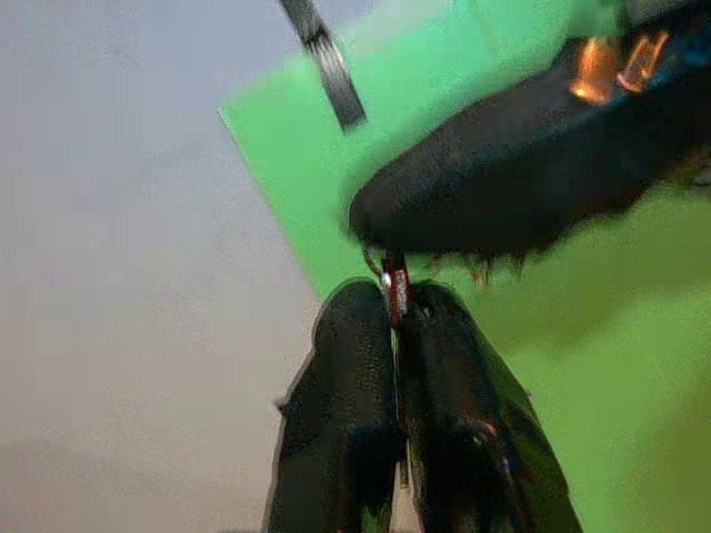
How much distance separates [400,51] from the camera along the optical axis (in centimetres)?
28.3

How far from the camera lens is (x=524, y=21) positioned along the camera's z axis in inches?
10.77

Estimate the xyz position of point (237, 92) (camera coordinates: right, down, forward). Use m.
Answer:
(-0.080, -0.114, 0.297)

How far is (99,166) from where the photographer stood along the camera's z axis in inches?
12.34

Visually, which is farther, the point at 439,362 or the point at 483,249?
the point at 483,249

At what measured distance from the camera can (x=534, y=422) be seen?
0.216ft

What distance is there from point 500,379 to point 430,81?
255mm

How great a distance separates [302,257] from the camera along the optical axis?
0.31 metres

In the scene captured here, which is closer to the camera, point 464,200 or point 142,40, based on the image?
point 464,200

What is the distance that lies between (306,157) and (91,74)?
0.519 feet

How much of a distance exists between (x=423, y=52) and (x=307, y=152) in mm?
96

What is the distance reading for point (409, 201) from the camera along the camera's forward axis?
0.09 m

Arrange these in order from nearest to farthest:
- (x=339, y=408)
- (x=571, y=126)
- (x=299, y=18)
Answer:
(x=339, y=408), (x=571, y=126), (x=299, y=18)

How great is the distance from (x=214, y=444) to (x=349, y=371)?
12.29 inches

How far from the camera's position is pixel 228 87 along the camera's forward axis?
29.7cm

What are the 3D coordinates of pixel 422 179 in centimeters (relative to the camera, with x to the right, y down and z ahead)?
(1.2, -1.7, 8.7)

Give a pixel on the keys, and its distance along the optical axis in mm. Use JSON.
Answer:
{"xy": [393, 303], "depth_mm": 89}

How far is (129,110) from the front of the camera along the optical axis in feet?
1.00
